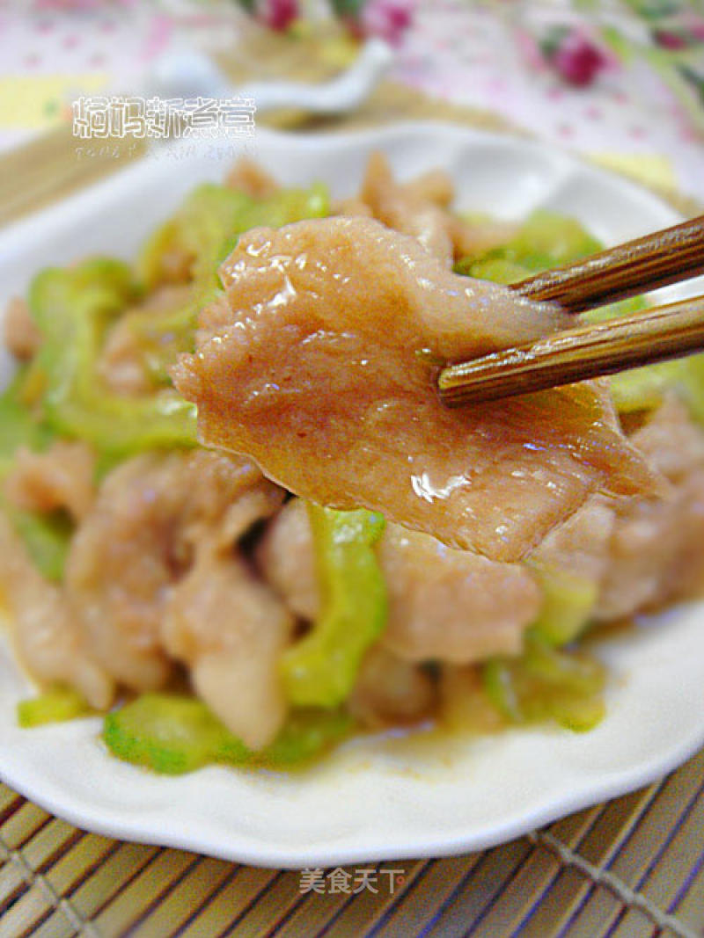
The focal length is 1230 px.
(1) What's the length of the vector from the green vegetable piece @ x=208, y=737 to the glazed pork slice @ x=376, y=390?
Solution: Roughly 0.09m.
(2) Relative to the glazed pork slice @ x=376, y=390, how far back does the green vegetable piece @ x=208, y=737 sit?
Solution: The gap is 0.06m.
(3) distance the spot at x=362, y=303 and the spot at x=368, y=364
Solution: Somewhere around 0.01m.
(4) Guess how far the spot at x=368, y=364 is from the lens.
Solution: Depth: 0.18m.
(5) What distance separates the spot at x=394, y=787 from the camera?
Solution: It's 0.24m away.
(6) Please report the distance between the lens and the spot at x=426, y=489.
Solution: Depth: 0.18m.
